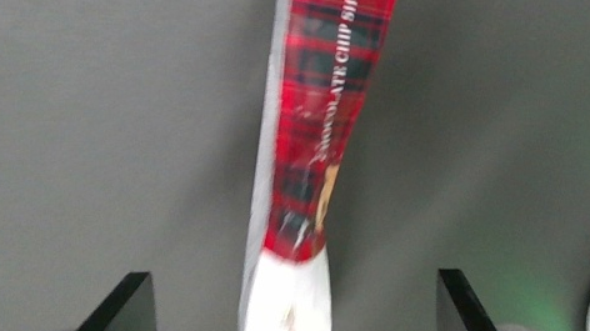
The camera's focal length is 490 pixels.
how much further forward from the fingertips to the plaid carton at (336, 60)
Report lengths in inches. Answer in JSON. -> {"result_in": 0.9}
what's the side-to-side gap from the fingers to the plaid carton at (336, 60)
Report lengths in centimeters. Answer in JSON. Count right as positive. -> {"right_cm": 1.6}
